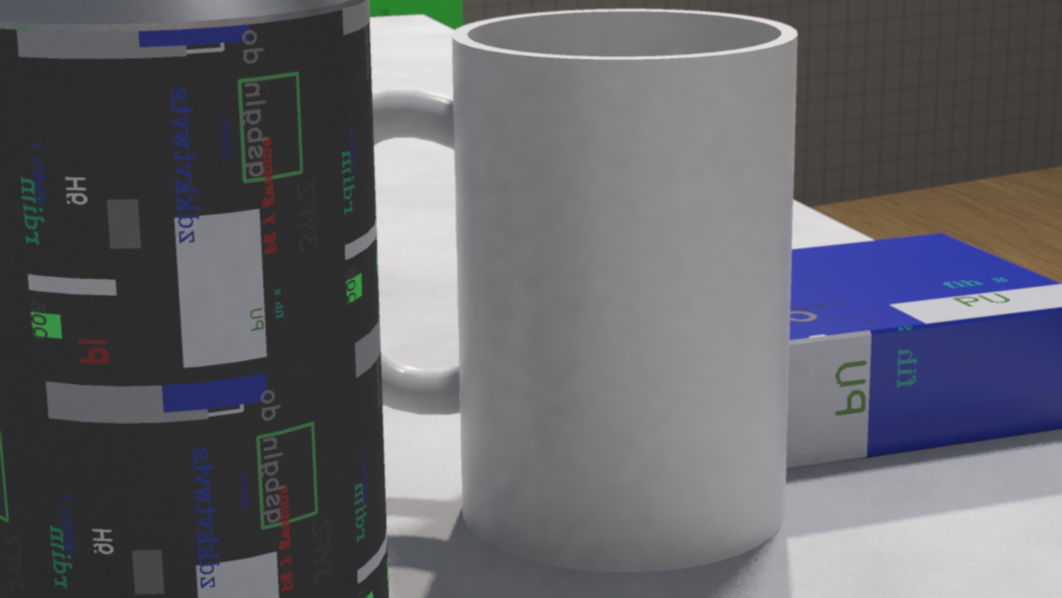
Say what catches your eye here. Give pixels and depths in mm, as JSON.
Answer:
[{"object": "box", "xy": [917, 349], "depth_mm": 435}]

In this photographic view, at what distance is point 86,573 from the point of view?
294 mm

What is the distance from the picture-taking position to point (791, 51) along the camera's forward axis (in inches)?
14.71

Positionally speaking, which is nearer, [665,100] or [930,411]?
[665,100]

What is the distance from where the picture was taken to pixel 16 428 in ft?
0.959

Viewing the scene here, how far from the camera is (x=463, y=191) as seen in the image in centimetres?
38.2

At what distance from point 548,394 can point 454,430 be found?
8.8 centimetres

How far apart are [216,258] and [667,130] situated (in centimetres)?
10.6

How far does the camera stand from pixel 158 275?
0.918ft

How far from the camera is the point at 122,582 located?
293mm

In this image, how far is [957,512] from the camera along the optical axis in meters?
0.408

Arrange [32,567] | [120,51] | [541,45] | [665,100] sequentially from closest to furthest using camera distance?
[120,51] < [32,567] < [665,100] < [541,45]

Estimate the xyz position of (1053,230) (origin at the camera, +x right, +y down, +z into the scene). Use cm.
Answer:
(112.5, -14.7, 424.5)

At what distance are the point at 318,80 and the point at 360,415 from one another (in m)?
0.054

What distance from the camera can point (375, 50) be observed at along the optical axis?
3.347 ft

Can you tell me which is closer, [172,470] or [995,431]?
[172,470]

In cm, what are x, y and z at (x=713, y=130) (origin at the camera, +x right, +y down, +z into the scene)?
(3.3, -3.1, 36.0)

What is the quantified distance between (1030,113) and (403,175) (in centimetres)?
425.0
